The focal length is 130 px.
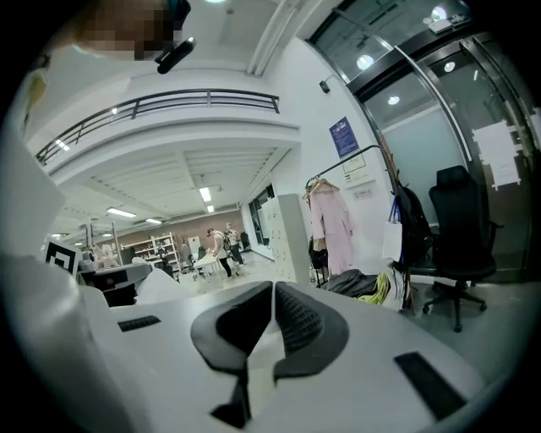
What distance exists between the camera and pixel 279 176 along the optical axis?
2.962m

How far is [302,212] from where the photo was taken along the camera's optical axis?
2.469 m

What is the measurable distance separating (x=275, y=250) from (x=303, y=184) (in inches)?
62.37

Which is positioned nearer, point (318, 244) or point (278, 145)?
point (318, 244)

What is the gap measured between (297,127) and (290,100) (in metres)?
0.663

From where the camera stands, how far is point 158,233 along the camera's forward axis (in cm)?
441.9

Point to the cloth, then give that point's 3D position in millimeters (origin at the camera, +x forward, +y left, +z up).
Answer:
(330, 213), at (1307, -617, 49)

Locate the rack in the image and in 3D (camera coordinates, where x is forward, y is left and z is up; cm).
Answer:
[360, 152], at (90.8, -74.8, 56.3)

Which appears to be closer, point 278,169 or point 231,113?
point 231,113

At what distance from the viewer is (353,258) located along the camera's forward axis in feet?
5.329

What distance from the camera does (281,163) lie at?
8.994 feet

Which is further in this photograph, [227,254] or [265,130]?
[227,254]

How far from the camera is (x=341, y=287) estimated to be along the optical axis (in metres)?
1.124

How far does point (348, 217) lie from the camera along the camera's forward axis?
1397mm

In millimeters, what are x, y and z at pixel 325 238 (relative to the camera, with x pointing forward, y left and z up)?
(1279, -539, -209)

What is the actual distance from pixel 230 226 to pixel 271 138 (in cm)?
376.9

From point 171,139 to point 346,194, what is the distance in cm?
237.7

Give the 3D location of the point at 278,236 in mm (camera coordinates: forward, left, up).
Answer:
(2594, -105, -373)

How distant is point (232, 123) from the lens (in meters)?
1.555

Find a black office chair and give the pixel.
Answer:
[461,246]
